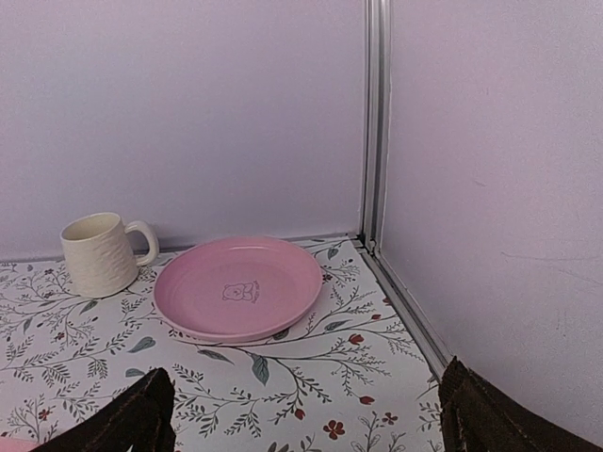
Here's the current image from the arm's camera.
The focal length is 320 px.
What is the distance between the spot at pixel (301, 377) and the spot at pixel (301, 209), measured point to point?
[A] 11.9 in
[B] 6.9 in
A

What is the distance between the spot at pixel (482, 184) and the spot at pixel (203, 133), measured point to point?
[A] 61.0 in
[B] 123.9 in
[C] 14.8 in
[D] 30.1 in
C

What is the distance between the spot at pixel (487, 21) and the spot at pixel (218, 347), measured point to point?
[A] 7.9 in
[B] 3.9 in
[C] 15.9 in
C

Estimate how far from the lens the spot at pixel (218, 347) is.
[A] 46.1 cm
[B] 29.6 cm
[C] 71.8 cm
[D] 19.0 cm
B

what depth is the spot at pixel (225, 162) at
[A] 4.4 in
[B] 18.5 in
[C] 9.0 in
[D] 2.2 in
B

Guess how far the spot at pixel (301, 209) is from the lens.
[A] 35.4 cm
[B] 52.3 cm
B

